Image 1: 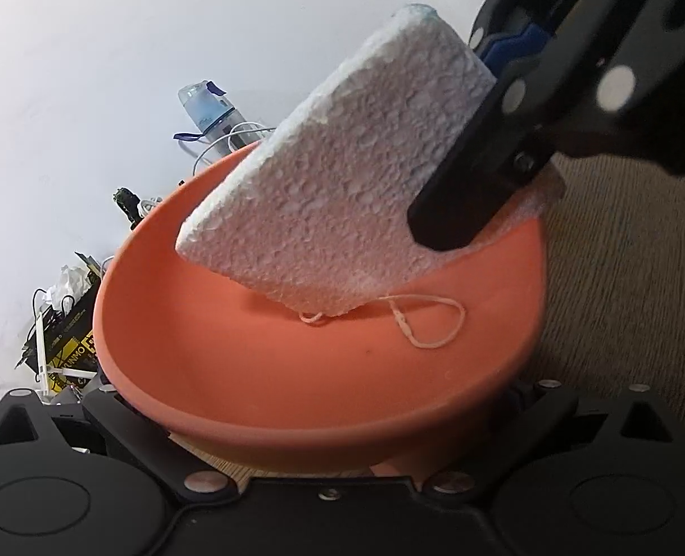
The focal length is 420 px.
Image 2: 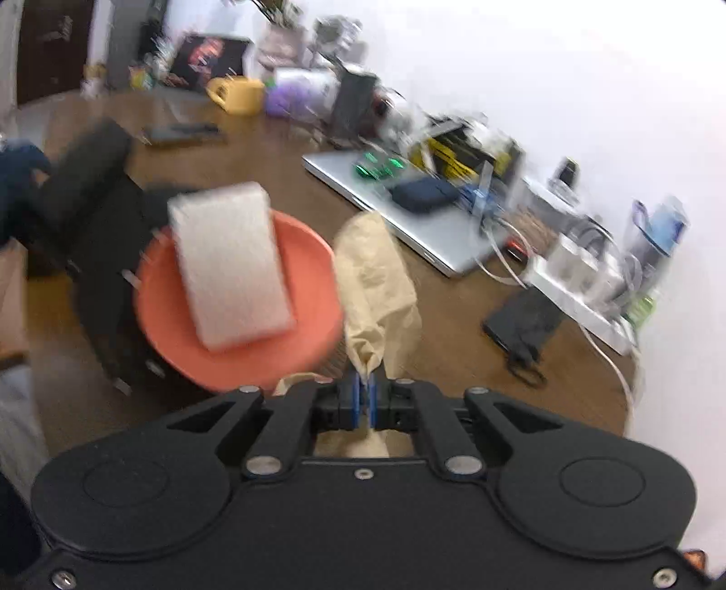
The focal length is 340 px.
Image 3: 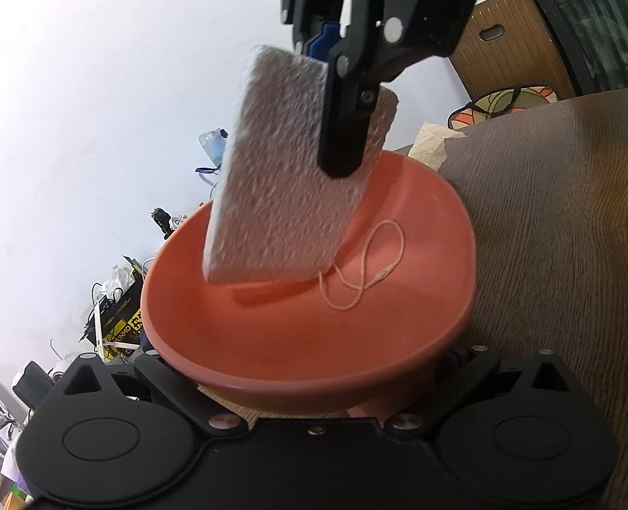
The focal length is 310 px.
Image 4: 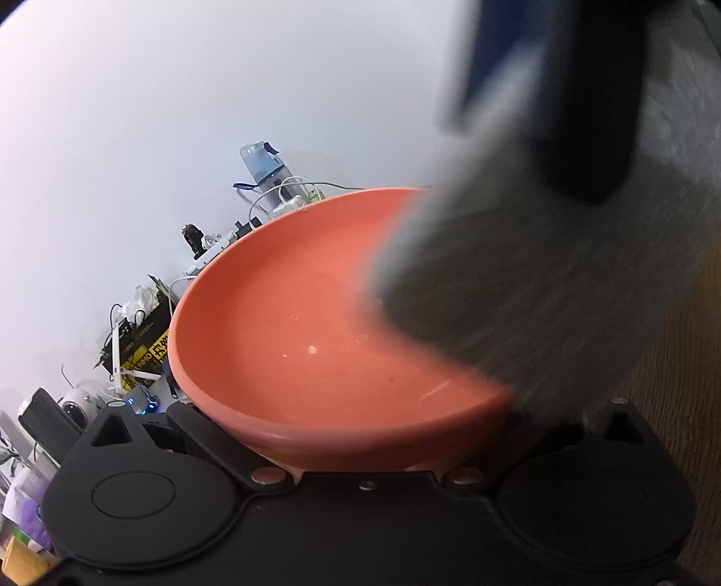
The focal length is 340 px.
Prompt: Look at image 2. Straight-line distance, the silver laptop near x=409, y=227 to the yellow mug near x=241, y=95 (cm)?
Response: 56.7

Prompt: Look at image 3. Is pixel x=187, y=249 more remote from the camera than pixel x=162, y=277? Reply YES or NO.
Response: YES

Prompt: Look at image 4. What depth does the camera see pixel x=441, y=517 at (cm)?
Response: 5.0

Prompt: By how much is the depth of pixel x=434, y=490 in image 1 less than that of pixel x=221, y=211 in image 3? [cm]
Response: 8.0

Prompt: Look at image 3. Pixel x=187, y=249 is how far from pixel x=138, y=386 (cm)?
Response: 9.4

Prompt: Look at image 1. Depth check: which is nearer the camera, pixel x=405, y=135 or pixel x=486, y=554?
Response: pixel x=486, y=554

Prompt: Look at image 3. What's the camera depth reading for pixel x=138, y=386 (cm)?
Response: 8.2

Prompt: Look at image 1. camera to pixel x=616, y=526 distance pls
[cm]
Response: 4.4

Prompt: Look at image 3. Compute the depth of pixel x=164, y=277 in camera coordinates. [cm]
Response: 14.0

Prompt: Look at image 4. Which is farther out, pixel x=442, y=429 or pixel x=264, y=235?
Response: pixel x=264, y=235

